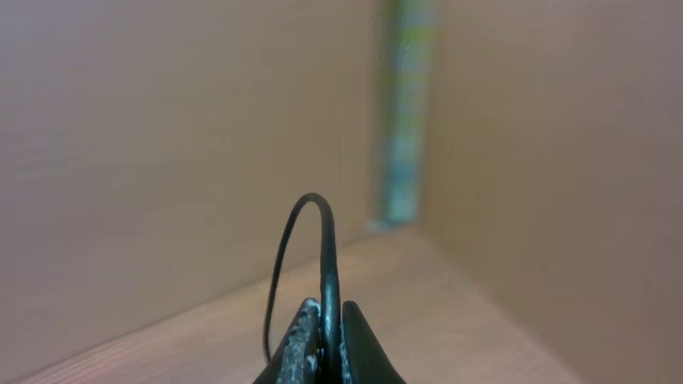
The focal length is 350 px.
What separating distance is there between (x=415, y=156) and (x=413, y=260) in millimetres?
180

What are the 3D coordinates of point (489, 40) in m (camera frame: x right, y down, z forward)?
(0.171, -0.171, 0.391)

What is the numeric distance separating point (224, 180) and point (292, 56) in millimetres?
187

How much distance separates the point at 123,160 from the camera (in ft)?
1.294

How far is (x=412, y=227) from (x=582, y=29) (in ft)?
1.377

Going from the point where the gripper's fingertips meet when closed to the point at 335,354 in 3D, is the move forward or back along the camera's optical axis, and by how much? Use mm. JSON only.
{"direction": "back", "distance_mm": 23}

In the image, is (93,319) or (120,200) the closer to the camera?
(120,200)

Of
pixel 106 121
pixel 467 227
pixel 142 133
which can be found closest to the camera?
pixel 106 121

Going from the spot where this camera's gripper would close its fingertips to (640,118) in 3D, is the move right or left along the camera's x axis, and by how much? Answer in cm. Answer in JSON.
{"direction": "right", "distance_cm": 25.6}

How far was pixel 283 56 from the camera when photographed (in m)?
0.429

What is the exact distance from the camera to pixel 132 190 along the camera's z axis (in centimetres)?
41.5

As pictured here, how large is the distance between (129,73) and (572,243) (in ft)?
1.679

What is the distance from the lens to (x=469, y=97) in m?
0.445

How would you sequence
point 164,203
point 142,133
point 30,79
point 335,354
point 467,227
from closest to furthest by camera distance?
point 335,354, point 30,79, point 142,133, point 164,203, point 467,227

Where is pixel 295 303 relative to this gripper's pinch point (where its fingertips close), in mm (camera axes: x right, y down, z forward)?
(-68, 143, 446)

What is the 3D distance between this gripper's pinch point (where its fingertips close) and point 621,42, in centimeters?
34.1

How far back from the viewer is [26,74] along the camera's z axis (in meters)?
0.320

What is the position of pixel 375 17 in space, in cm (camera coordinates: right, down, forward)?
(5.0, -23.3, 46.6)

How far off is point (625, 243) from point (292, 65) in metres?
0.412

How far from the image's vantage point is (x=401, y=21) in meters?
0.489

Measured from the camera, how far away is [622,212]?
1.070ft

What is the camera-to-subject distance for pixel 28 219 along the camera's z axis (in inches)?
14.73

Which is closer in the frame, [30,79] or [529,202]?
[30,79]

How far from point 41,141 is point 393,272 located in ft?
1.625

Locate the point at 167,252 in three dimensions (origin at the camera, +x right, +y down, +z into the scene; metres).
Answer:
(-0.236, 0.086, 0.474)

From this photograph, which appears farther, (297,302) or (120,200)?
(297,302)

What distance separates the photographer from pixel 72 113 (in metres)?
0.350
